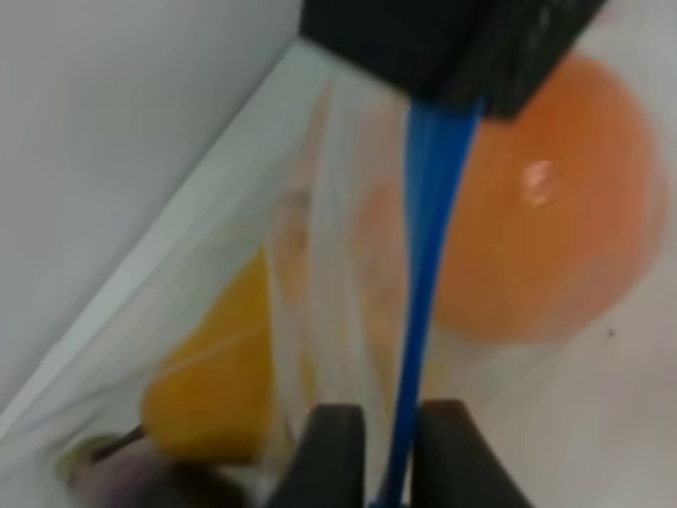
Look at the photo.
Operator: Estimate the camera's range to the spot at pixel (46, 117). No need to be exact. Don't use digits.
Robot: Forty-two centimetres
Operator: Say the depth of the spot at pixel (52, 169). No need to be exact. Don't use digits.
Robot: Forty-four centimetres
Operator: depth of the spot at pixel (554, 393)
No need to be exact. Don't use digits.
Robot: Twenty-nine centimetres
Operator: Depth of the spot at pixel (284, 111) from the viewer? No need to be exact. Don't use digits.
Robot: Forty-five centimetres
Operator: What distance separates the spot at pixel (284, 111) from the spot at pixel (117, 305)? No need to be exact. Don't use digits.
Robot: Twelve centimetres
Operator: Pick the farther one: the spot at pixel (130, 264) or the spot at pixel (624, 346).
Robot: The spot at pixel (130, 264)
